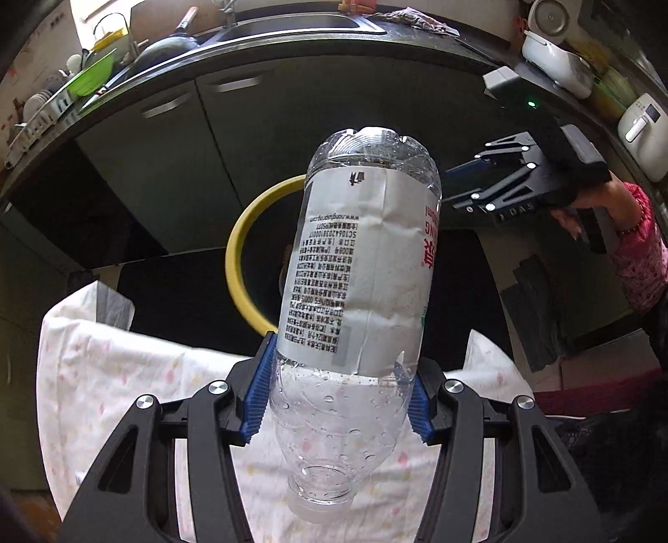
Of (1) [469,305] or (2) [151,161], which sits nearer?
(2) [151,161]

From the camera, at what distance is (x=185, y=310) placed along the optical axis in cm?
86.9

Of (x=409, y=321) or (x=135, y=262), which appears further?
(x=135, y=262)

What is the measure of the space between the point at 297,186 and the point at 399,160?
26.2cm

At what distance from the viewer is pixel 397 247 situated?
78mm

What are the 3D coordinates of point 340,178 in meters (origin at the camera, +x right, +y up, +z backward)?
(0.003, 0.033, -0.083)

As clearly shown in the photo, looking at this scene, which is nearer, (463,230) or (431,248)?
(431,248)

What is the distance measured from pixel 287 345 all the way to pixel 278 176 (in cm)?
65.4

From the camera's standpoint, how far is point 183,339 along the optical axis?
82.4 cm

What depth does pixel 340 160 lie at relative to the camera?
0.086 metres

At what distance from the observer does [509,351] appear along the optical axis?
32.86 inches

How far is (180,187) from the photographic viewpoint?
61.7 cm

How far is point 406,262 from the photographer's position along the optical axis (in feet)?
0.260

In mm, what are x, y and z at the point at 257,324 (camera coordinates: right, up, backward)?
(-72, -48, -242)

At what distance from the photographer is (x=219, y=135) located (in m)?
0.494

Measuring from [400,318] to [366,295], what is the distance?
13 millimetres

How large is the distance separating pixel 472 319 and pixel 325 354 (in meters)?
0.998

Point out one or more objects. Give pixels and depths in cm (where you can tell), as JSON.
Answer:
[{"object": "white flowered cloth", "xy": [125, 376], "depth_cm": 16.9}, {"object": "sink", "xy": [292, 25]}, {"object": "pink sleeve", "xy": [643, 259]}]
